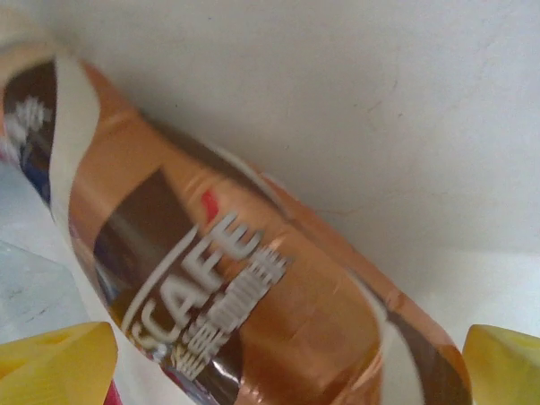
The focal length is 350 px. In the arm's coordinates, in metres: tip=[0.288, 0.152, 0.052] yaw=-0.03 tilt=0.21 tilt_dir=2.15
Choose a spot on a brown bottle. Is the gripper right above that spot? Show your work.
Brown bottle: at (242, 295)
Going straight down, the gripper lands at: (289, 340)
Gap right in the picture ≈ -0.009 m
Gap up in the picture ≈ 0.022 m
Picture right, in the arm's axes = (cos(yaw), sin(yaw)) = (cos(-0.03), sin(-0.03)) = (1.000, -0.030)
Picture up, in the arm's axes = (-sin(yaw), cos(yaw)) = (0.030, 1.000)
Move = gap right * picture right + gap up * picture up = -0.009 * (1.000, -0.030) + 0.022 * (0.030, 1.000) = (-0.008, 0.022) m
Target = tip + move = (0.288, 0.152) + (-0.008, 0.022) = (0.280, 0.174) m
Distance to move = sqrt((-0.008)^2 + 0.022^2) = 0.023 m
Lined up (within 0.02 m)? 0.023 >= 0.02, so no
